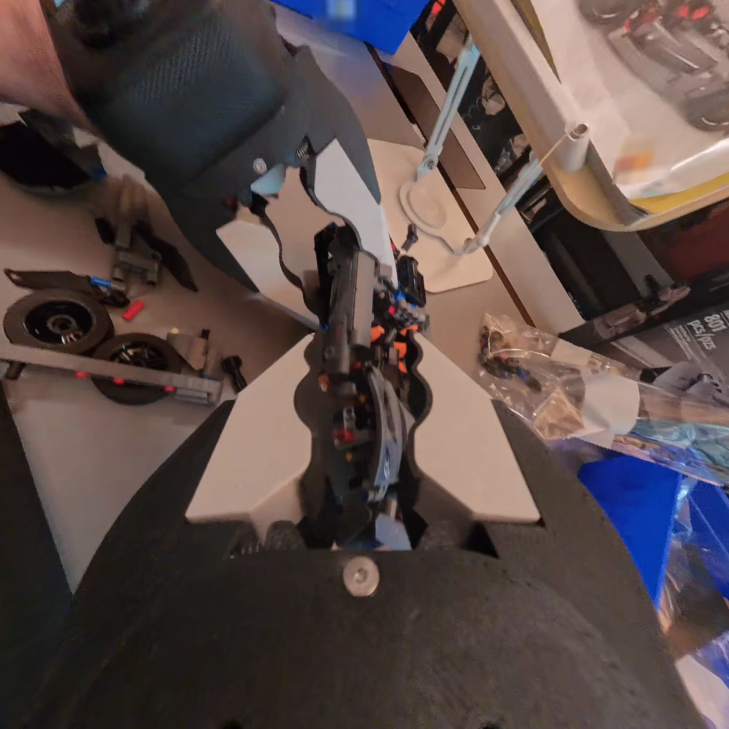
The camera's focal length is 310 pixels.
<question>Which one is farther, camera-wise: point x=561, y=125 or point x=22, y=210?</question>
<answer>Point x=561, y=125</answer>
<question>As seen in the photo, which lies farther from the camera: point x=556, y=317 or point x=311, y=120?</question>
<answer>Point x=556, y=317</answer>
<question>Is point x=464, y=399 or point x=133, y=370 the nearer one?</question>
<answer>Point x=464, y=399</answer>
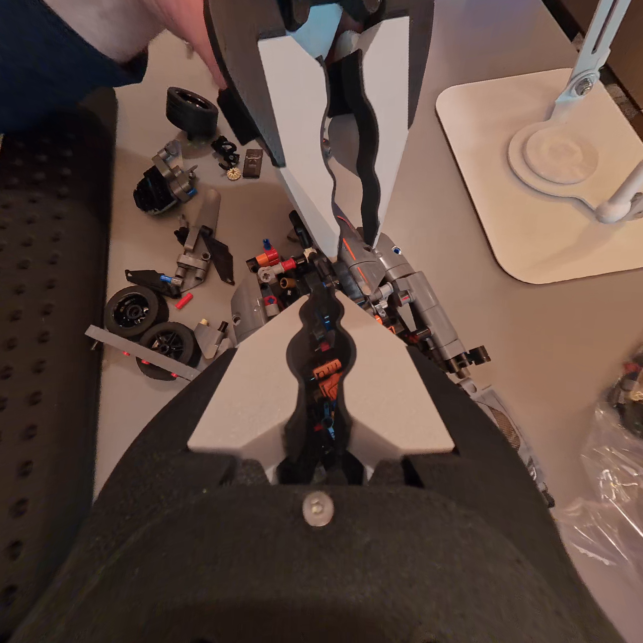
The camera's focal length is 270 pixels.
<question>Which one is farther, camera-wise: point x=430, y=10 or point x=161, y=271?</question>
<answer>Point x=161, y=271</answer>
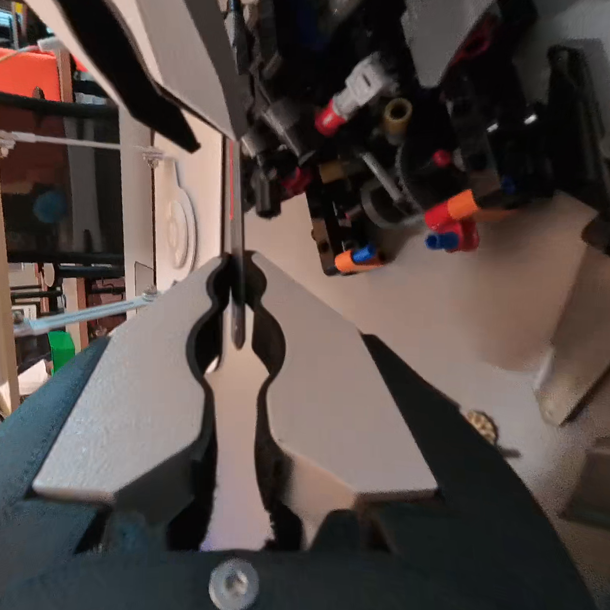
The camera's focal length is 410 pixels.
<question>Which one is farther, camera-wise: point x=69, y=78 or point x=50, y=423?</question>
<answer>Point x=69, y=78</answer>
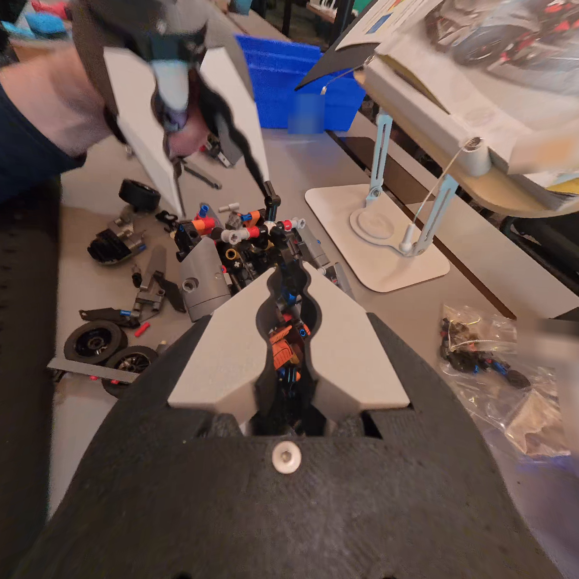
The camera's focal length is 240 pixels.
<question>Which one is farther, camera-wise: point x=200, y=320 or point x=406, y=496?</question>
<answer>Point x=200, y=320</answer>
